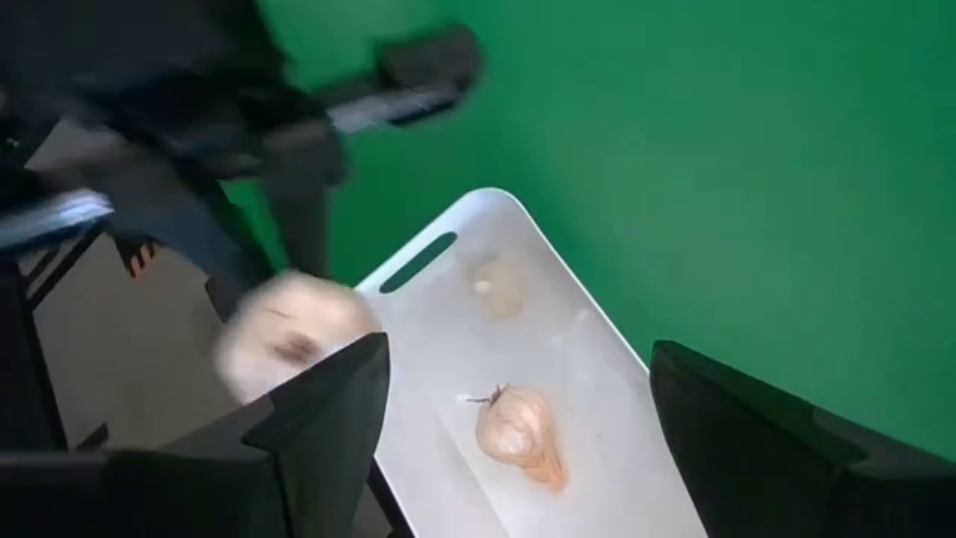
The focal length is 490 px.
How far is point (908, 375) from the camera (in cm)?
23.9
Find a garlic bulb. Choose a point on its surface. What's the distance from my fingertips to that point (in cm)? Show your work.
Where the fingertips would meet: pixel (526, 354), depth ≈ 10.9 cm
Garlic bulb: pixel (516, 428), depth ≈ 26.5 cm
Ahead = object depth − fingertip depth = 26.5 − 10.9 = 15.6 cm
Right of the fingertips ≈ 1.0 cm
Down from the fingertips ≈ 6.7 cm
Total distance = √(ahead² + right² + down²) = √(15.6² + 1.0² + 6.7²) = 17.0 cm
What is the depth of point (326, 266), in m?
0.173
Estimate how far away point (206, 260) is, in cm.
15.7
